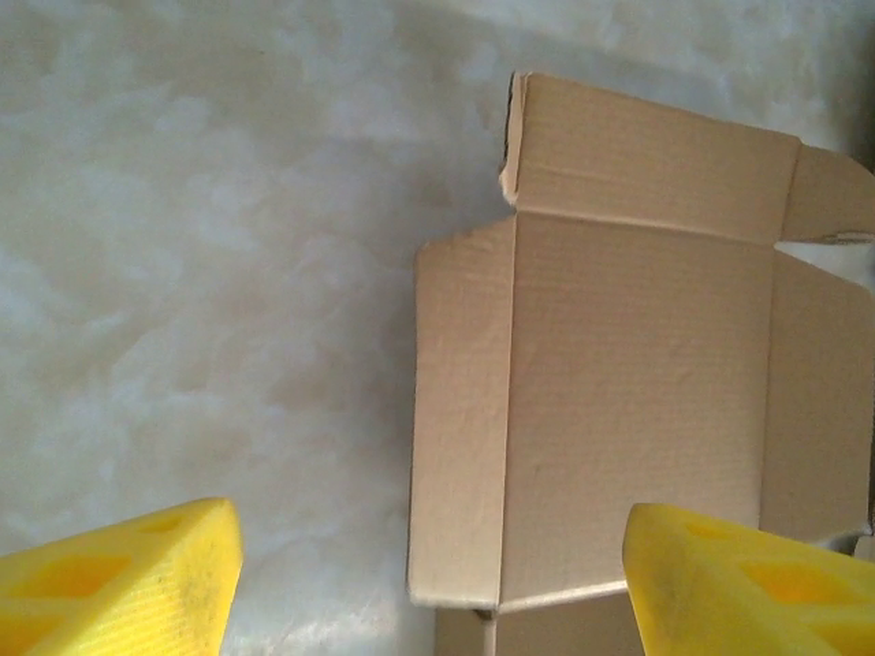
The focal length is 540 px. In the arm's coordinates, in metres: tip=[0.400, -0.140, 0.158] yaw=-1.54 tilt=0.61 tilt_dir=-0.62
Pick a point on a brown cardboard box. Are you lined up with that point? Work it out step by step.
Brown cardboard box: pixel (624, 349)
Where the gripper would land, going straight down: (297, 420)
Offset right in the picture ≈ 0.121 m
Offset up in the picture ≈ 0.030 m
Picture right, in the arm's axes = (cos(yaw), sin(yaw)) = (cos(-1.54), sin(-1.54)) = (0.031, -1.000)
Picture up, in the arm's axes = (-sin(yaw), cos(yaw)) = (1.000, 0.031)
Move = offset right * picture right + offset up * picture up = 0.121 * (0.031, -1.000) + 0.030 * (1.000, 0.031) = (0.034, -0.120) m
Target = tip + move = (0.400, -0.140) + (0.034, -0.120) = (0.434, -0.260) m
Length of the move = sqrt(0.034^2 + (-0.120)^2) = 0.125 m
Lined up (within 0.02 m)? 0.125 >= 0.02, so no
